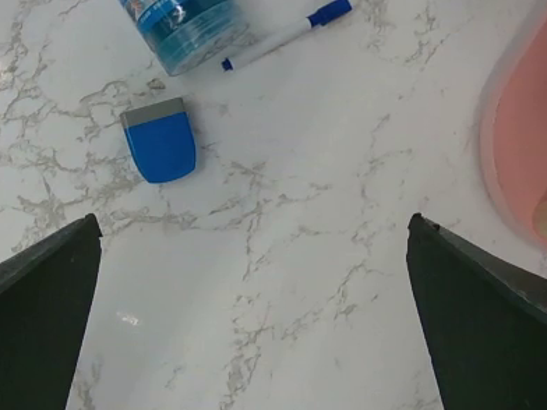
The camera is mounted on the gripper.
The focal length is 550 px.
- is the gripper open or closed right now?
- it's open, with a wide gap between the fingers.
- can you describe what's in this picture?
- a marbled white surface seen between two dark gripper fingers, with a blue and grey block-like item, a white marker with blue ends, a clear bluish container and part of a pink round-edged object.
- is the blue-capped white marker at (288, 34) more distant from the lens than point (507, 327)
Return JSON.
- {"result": true}
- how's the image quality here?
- fairly clear but a bit soft, with even light
